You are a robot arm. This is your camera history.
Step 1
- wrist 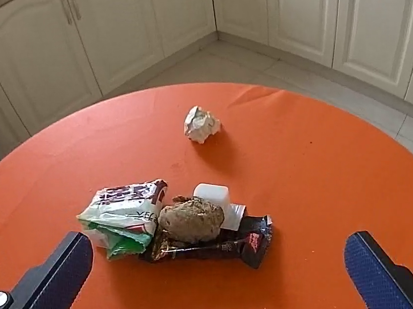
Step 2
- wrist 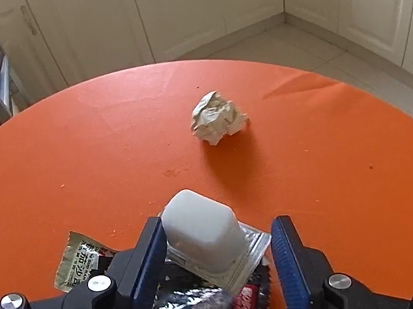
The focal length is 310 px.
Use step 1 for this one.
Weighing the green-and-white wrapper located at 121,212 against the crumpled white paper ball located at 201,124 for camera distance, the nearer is the green-and-white wrapper.
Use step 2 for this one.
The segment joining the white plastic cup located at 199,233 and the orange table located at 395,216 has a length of 11.8 cm.
